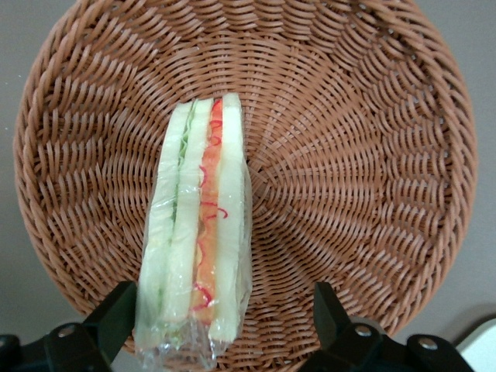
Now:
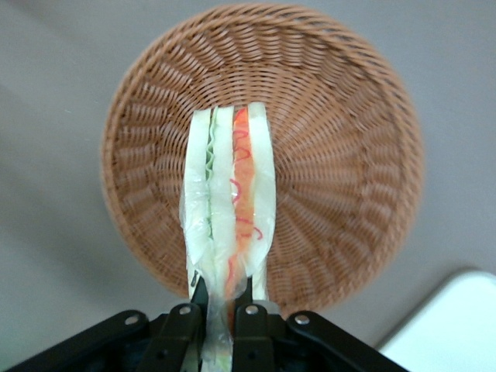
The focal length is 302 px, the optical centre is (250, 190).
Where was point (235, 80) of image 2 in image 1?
[218, 55]
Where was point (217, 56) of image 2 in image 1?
[194, 17]
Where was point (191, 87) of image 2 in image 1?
[157, 61]
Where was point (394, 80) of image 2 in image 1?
[447, 59]
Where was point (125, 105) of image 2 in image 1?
[52, 76]
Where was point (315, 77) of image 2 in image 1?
[328, 57]
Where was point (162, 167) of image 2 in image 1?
[112, 170]
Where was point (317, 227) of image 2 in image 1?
[318, 255]
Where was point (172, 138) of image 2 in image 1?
[127, 131]
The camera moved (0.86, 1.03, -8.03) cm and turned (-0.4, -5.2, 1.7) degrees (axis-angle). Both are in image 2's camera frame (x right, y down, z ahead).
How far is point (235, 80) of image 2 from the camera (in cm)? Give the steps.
In image 1: (218, 55)
Lens distortion: small
Without the rotation = (218, 55) rotated by (0.4, 5.2, -1.7) degrees = (241, 54)
Shift in y = 54 - 80 = -26 px
Pixels from centre = 54 - 190 = -136 px
Depth = (focal length * move down - pixels from centre * move ahead) / shift = (302 * 1.03 - (-136) * (-8.03)) / (-26) = (311.06 - 1092.08) / (-26) = -781.02 / (-26) = 30.0 cm
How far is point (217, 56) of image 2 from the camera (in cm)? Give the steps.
In image 1: (194, 17)
Lens distortion: small
Without the rotation = (194, 17) rotated by (0.4, 5.2, -1.7) degrees = (217, 18)
Shift in y = 18 - 56 = -38 px
Pixels from centre = 18 - 190 = -172 px
Depth = (focal length * move down - pixels from centre * move ahead) / shift = (302 * 1.03 - (-172) * (-8.03)) / (-38) = (311.06 - 1381.16) / (-38) = -1070.1 / (-38) = 28.2 cm
